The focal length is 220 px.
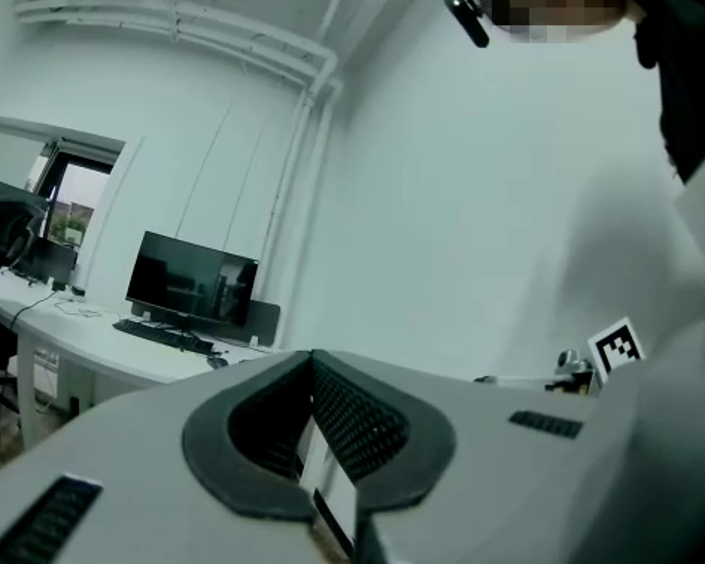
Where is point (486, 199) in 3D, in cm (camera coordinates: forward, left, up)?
(69.7, -46.5, 26.5)

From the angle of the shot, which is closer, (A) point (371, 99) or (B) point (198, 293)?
(B) point (198, 293)

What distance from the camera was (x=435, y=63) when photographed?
92.1cm

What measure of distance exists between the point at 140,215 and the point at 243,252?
27.38 inches

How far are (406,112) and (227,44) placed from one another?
1524 millimetres

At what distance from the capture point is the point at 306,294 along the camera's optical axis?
1.500 metres

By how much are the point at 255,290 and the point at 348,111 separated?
1.822 meters

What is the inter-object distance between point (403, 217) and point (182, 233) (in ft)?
4.117

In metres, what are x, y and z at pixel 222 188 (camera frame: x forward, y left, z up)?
(1.211, 0.828, 0.592)

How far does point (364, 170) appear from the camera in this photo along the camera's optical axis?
1400 mm

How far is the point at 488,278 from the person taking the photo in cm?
67.1

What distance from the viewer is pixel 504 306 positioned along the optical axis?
613 mm

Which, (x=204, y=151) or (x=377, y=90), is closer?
(x=204, y=151)

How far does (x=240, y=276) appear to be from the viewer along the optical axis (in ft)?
3.486

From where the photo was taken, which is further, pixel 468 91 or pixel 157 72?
pixel 157 72

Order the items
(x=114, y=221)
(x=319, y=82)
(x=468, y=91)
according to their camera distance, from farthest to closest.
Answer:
(x=319, y=82)
(x=114, y=221)
(x=468, y=91)

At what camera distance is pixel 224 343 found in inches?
41.01

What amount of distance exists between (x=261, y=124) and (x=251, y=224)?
0.812 meters

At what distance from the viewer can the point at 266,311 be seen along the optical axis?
1224 millimetres

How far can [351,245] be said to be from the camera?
4.514 feet

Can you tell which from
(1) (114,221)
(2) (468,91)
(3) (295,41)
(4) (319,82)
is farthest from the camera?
(4) (319,82)

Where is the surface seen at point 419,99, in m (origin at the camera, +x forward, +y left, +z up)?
(1.020, -0.420, 1.001)

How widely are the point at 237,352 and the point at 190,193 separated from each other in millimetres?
1014
